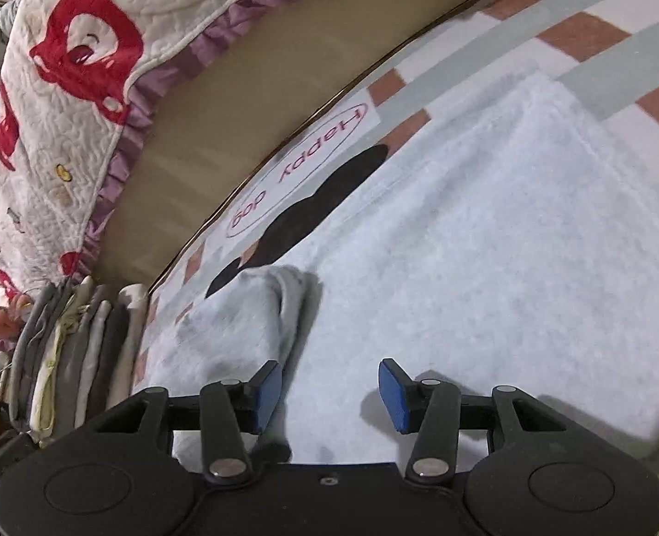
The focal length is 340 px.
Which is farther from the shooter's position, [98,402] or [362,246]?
[98,402]

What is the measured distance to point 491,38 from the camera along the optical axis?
0.796 feet

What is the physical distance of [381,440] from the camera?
0.466ft

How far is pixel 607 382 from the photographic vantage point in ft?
0.296

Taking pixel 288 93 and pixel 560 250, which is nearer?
pixel 560 250

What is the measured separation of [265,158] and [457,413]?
498 mm

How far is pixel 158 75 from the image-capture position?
348mm

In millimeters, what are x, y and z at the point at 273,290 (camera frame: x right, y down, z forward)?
(-39, 16, 238)

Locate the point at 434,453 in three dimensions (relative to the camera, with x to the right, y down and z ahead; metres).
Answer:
(0.021, 0.036, 0.059)

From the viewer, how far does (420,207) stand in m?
0.203

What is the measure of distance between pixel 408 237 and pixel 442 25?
0.310 metres

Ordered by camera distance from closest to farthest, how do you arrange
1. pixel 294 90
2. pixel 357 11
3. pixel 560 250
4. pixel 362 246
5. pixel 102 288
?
1. pixel 560 250
2. pixel 362 246
3. pixel 357 11
4. pixel 294 90
5. pixel 102 288

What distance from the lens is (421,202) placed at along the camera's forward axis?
20.4 centimetres

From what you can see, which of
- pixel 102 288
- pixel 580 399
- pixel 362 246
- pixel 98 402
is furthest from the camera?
pixel 102 288

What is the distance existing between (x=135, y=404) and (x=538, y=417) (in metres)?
0.107

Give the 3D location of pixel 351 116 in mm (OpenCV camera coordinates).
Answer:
(25, -175, 372)

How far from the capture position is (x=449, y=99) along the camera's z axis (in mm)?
247

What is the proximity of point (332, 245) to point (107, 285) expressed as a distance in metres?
0.652

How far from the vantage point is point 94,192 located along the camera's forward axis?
0.513 meters

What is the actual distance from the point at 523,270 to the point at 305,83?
0.384 metres

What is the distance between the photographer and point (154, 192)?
0.543 m

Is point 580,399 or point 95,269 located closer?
point 580,399

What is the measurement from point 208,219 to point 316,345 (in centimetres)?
45.3
